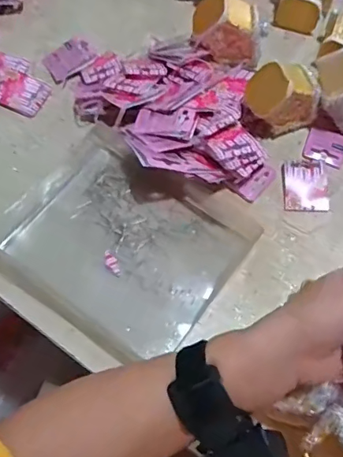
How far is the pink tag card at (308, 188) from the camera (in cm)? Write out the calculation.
Edge pixels: (305, 159), (305, 212)
Physical span ≈ 5.6 cm
Span in pixels = 212 − 159 = 53 px
Focal length ≈ 480 px
Depth = focal length × physical span / span in pixels = 480 × 5.6 / 53 = 50.7 cm
